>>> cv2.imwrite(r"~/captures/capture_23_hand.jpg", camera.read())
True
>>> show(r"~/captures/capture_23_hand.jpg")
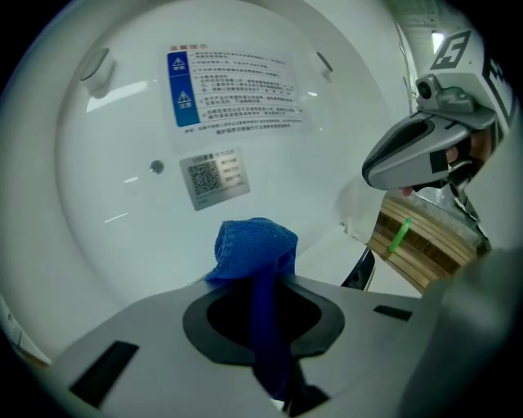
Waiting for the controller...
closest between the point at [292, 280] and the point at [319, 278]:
The point at [292, 280]
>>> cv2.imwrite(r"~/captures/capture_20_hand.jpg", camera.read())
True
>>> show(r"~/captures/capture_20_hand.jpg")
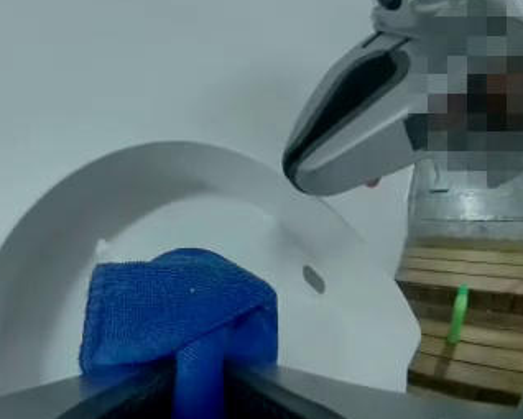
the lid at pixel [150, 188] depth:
152 mm
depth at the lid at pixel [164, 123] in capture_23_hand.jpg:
62 mm
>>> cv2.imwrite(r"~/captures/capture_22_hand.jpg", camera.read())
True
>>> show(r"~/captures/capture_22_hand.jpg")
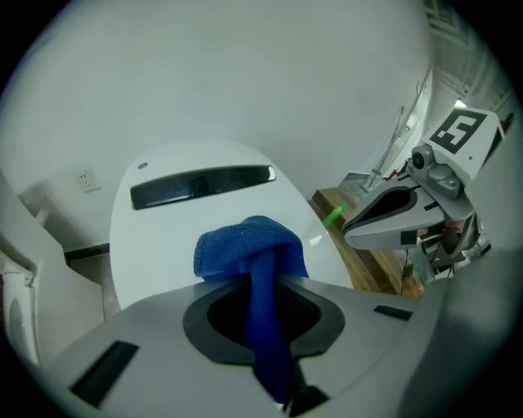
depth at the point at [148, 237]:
137 mm
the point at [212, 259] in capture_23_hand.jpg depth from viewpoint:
103 mm
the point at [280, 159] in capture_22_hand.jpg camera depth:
554 mm
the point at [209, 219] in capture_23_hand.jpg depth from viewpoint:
95 mm
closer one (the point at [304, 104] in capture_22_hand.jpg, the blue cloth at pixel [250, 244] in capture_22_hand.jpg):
The blue cloth at pixel [250, 244] in capture_22_hand.jpg
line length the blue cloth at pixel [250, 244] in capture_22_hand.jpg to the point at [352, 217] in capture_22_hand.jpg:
120 mm
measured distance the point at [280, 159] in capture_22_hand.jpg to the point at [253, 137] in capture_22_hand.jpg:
186 mm
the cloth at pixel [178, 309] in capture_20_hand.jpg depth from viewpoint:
88 mm
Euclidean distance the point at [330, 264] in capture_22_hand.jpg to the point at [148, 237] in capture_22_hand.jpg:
320 mm
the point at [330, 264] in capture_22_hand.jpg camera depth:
220 mm
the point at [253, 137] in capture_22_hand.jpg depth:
415 mm
